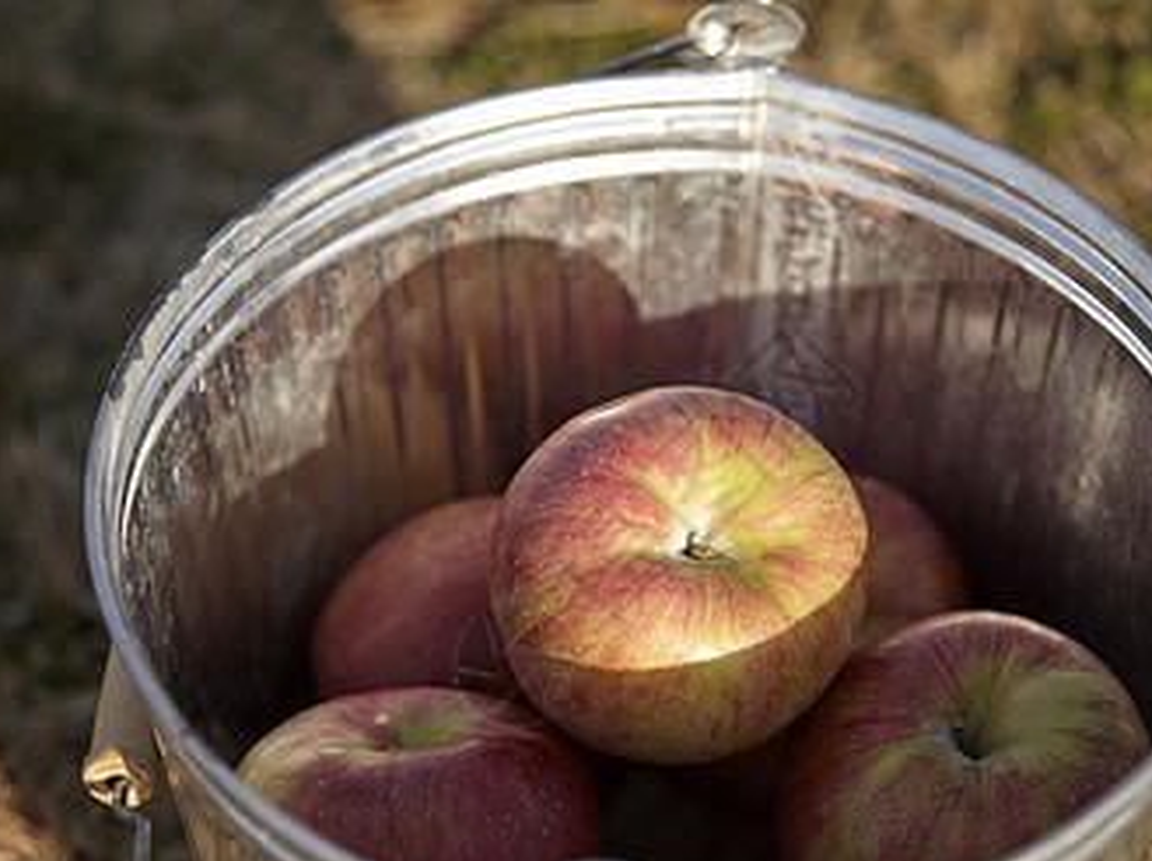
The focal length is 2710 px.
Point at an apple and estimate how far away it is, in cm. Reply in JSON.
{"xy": [677, 572], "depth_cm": 55.8}
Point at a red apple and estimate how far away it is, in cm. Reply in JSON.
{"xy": [947, 754], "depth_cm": 56.4}
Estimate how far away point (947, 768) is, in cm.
56.0
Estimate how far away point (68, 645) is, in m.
0.806
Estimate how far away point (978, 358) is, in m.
0.672
